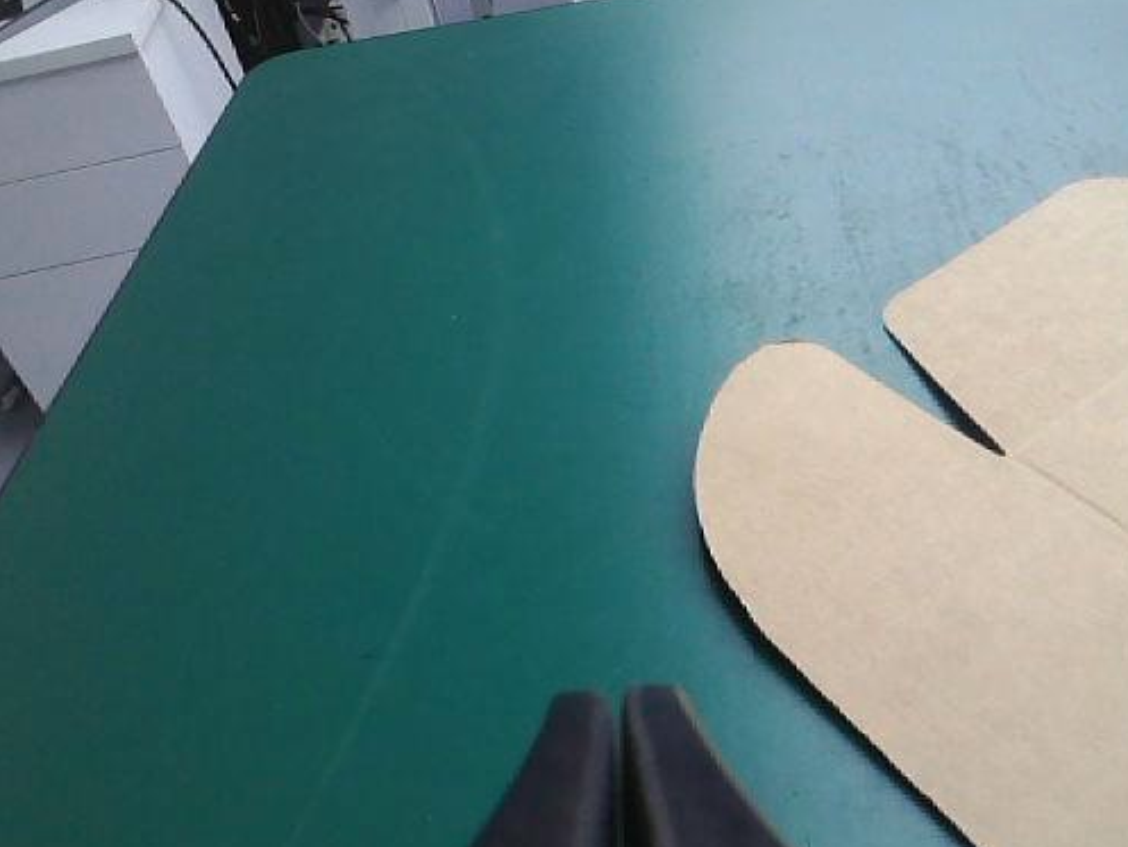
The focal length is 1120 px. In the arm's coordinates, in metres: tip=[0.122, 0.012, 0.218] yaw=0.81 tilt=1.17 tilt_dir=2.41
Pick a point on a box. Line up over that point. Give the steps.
Box: pixel (952, 580)
Spot straight below the gripper: below the picture
Error right in the picture: about 0.086 m
Error up in the picture: about 0.147 m
Picture right, in the arm's axes = (cos(yaw), sin(yaw)) = (cos(0.81), sin(0.81)) = (0.689, 0.724)
Picture up, in the arm's axes = (-sin(yaw), cos(yaw)) = (-0.724, 0.689)
Move = error right * picture right + error up * picture up = 0.086 * (0.689, 0.724) + 0.147 * (-0.724, 0.689) = (-0.047, 0.164) m
New position = tip + move = (0.122, 0.012) + (-0.047, 0.164) = (0.075, 0.176) m
Length of the move = sqrt((-0.047)^2 + 0.164^2) = 0.171 m
Lined up before the move (within 0.02 m)? 0.171 >= 0.02, so no
